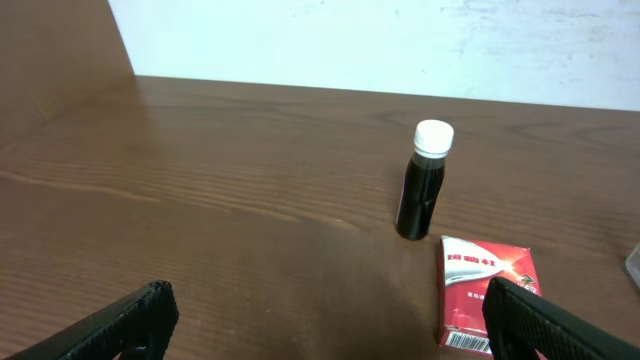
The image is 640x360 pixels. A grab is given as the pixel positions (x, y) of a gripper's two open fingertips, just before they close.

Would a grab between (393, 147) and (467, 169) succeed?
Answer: Yes

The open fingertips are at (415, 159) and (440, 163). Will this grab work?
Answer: No

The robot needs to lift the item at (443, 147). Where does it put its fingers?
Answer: [[398, 155], [459, 167]]

